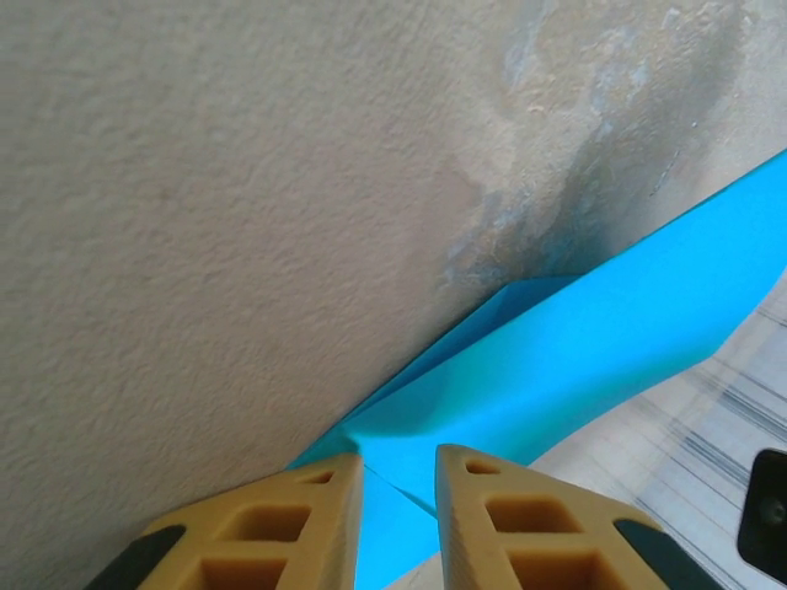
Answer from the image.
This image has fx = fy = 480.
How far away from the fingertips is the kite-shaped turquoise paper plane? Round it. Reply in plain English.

Approximately 2 in.

